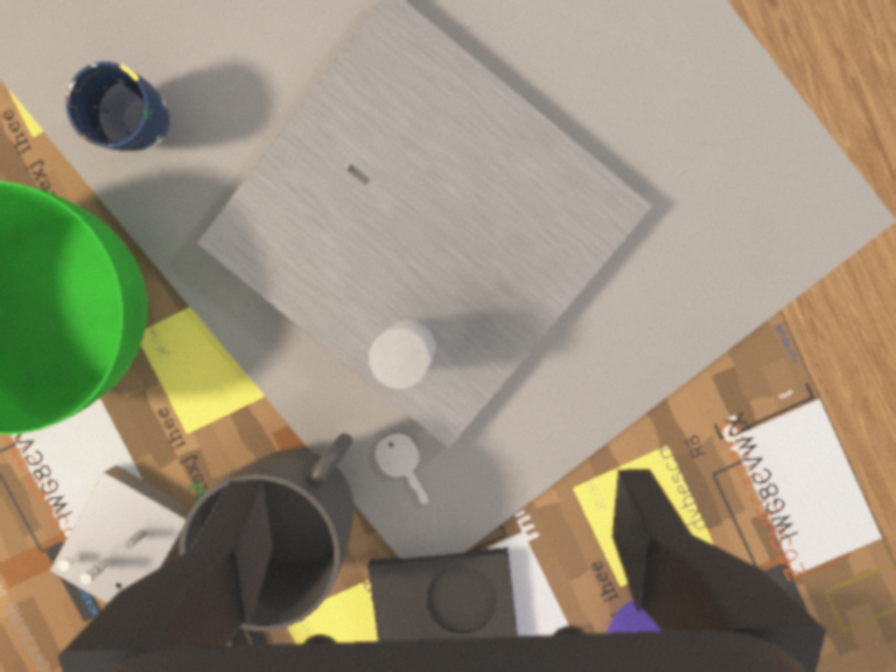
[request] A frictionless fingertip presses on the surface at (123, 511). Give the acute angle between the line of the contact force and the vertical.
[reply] 0°.
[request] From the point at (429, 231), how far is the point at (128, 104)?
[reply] 20 centimeters.
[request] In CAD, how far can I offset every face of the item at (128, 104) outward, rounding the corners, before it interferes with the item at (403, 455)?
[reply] 23 centimeters.
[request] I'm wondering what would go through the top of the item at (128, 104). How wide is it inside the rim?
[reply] 4 centimeters.
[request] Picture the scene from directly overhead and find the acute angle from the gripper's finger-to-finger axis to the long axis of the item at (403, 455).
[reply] 61°.
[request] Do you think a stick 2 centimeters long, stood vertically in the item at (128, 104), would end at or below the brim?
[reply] Yes.
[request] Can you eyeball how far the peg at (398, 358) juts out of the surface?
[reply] 6 centimeters.
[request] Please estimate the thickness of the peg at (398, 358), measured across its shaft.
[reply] 3 centimeters.
